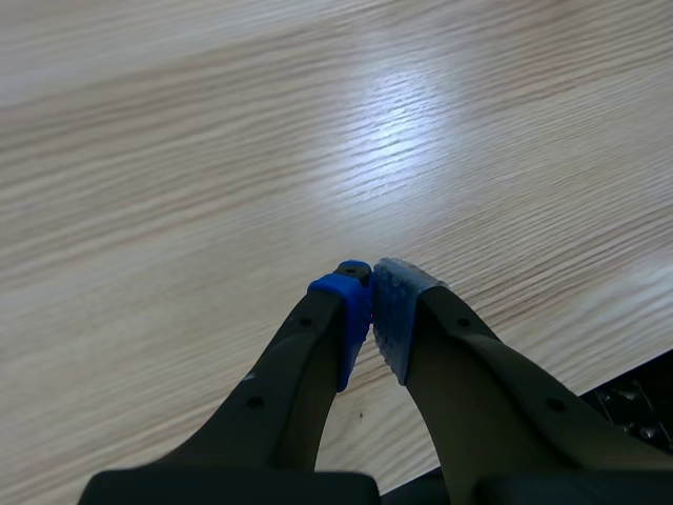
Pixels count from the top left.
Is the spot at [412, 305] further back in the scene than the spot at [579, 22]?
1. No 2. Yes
1
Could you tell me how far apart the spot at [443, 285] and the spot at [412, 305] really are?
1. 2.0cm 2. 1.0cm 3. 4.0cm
2
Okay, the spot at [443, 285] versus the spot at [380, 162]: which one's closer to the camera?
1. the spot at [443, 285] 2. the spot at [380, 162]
1
